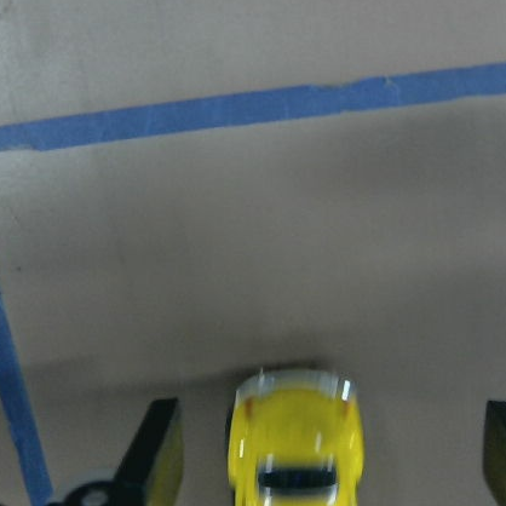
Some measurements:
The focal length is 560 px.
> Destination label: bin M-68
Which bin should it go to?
M-68
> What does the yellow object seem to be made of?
shiny plastic or painted metal
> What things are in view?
yellow toy car, blue tape, dark gripper parts, grey-brown surface
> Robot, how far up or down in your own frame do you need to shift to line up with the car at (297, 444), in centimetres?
Roughly 1.7 cm down.
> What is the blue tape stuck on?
a grey-brown flat surface
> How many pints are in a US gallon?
There are 8 pints in a US gallon.
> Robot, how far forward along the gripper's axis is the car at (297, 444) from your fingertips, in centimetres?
1.7 cm more.
